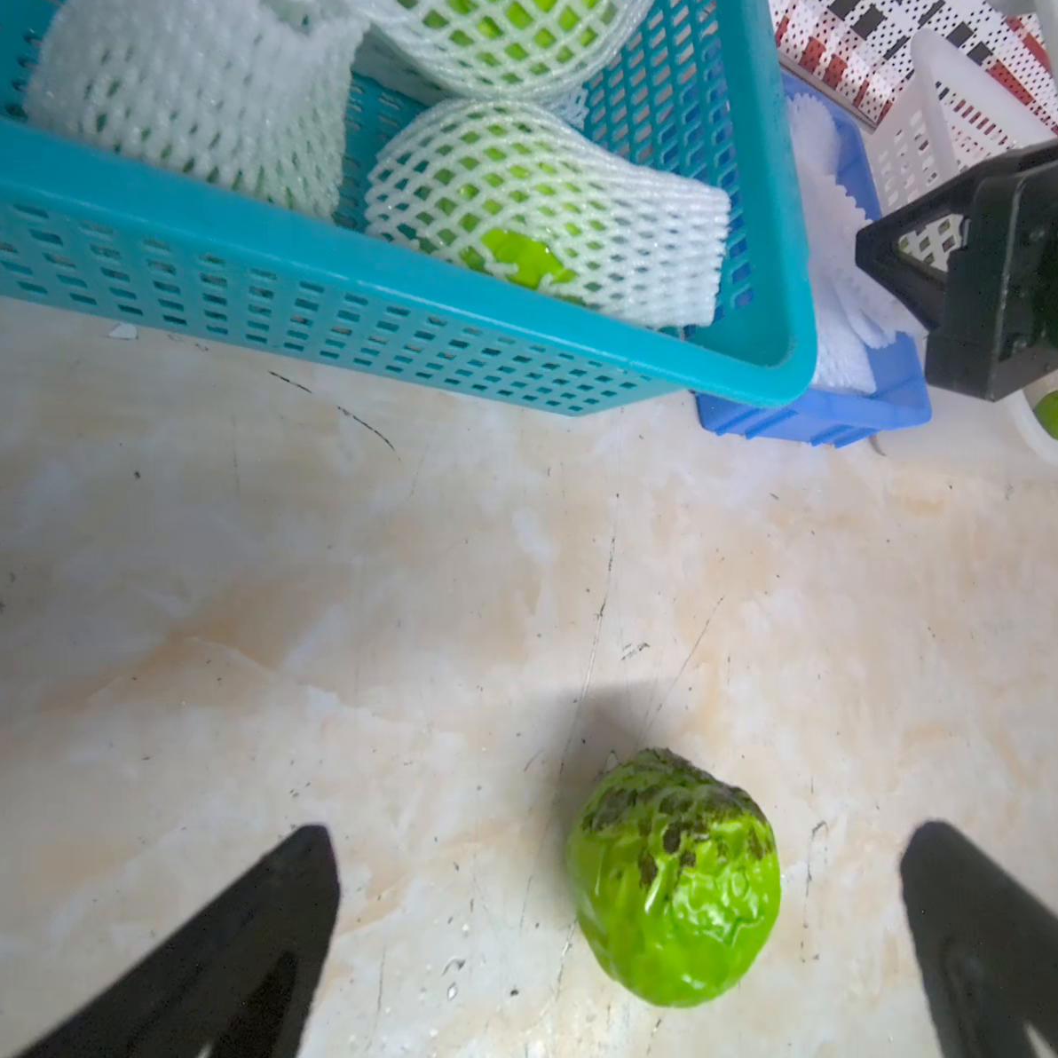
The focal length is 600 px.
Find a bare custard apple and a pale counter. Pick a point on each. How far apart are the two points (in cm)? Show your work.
Bare custard apple: pixel (674, 876), depth ≈ 18.1 cm
Pale counter: pixel (217, 591), depth ≈ 18.6 cm
Difference in the image plane ≈ 16.2 cm
Depth difference = 18.6 − 18.1 = 0.5 cm
Distance = √(difference in the image plane² + depth difference²) = √(16.2² + 0.5²) = 16.2 cm
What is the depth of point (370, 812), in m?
0.20
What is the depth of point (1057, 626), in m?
0.49
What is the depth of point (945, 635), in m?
0.40
